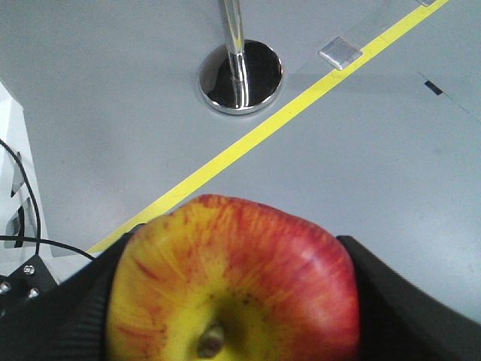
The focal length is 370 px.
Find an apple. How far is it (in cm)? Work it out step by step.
Location: (224, 278)
Edges: (114, 277), (354, 277)
Size in the image = 354 − 114 = 240 px
True size ≈ 6.1 cm
Depth = focal length × true size / size in the image = 370 × 6.1 / 240 = 9.4 cm
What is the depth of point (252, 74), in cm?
134.9
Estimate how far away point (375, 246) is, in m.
1.09
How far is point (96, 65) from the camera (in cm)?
148.9
